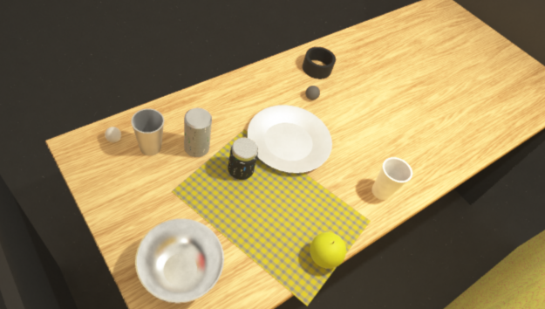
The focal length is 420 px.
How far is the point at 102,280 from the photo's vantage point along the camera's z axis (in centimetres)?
152.2

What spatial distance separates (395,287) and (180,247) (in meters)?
1.118

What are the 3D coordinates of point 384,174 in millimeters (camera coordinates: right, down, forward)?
(262, 46, 1015)

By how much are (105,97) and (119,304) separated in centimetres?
103.7

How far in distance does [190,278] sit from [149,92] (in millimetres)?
1435

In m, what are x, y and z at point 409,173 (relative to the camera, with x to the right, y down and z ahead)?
(0.325, 0.045, 1.030)

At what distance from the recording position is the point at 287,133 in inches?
45.57

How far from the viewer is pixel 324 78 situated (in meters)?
1.318

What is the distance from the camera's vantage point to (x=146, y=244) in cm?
85.8

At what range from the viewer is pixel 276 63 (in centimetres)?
132.7

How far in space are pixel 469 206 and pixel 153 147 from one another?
1.599 meters

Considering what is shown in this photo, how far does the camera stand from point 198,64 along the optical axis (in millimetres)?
2290

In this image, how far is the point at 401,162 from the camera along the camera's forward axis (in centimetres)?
104.5

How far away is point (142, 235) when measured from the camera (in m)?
0.915

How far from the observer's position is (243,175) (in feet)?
3.366

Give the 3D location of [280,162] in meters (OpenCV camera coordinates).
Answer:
(0.020, 0.021, 1.085)

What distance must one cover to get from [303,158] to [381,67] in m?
0.486

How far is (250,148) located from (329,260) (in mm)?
306
